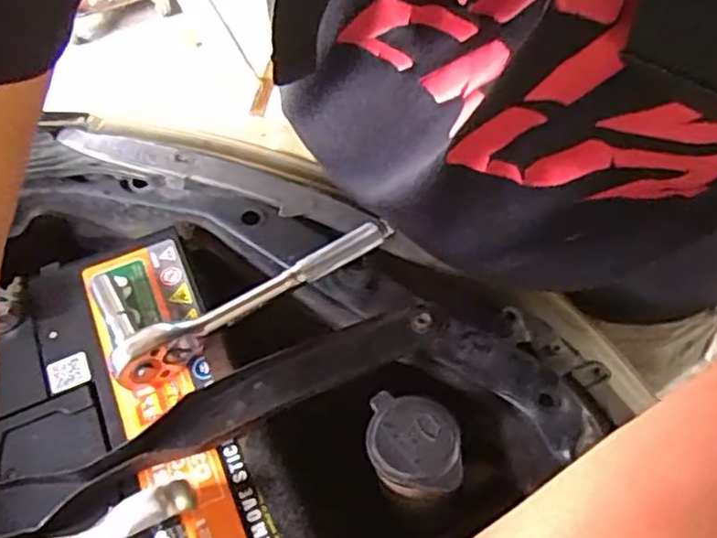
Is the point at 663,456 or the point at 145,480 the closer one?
the point at 663,456

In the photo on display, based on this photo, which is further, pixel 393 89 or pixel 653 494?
pixel 393 89

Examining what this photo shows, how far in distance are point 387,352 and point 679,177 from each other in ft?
0.729

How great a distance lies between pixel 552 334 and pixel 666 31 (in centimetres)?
35.4

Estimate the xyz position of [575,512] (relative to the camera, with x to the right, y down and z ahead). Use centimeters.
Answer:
(8.3, 9.3, 26.8)

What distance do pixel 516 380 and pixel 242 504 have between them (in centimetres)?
18.1

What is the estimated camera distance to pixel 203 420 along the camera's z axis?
0.390m

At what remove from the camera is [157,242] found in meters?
0.473

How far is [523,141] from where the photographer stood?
0.882ft

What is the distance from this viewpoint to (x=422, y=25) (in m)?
0.287

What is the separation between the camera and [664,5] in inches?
6.99

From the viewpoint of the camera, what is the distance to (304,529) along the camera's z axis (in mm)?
363

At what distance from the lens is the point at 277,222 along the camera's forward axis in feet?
1.585

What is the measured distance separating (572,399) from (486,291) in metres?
0.108

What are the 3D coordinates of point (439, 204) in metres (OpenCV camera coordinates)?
(0.041, -0.033, 0.350)

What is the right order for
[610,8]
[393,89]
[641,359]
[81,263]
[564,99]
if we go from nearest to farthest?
1. [610,8]
2. [564,99]
3. [393,89]
4. [81,263]
5. [641,359]

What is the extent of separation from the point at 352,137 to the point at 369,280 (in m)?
0.114

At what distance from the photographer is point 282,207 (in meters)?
0.478

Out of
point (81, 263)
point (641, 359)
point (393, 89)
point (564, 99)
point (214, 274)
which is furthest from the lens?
point (641, 359)

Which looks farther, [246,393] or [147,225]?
[147,225]

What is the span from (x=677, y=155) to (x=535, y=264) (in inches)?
6.60

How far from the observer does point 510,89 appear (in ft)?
0.802

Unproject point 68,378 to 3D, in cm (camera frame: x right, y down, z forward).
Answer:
(-18.1, 6.8, 41.5)
